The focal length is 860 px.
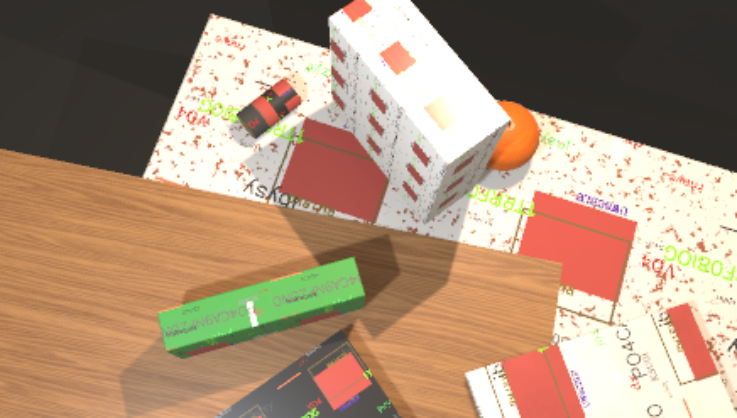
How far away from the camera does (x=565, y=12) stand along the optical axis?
992 mm

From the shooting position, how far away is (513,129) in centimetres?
82.9

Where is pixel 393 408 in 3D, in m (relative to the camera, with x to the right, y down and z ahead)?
(0.022, 0.182, 0.797)

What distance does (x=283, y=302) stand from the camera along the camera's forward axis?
0.761m

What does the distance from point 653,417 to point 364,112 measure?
0.386m

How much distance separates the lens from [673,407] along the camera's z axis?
32.29 inches

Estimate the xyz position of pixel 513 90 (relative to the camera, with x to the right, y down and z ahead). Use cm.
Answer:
(20.6, -16.9, 123.2)

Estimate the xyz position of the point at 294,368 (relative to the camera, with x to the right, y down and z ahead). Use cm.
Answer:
(-6.9, 14.7, 80.3)

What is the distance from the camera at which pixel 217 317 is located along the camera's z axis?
756mm

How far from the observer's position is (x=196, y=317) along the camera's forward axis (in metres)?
0.755

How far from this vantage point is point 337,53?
74.6 centimetres

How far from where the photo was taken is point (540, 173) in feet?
2.907

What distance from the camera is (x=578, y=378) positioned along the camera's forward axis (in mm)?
824
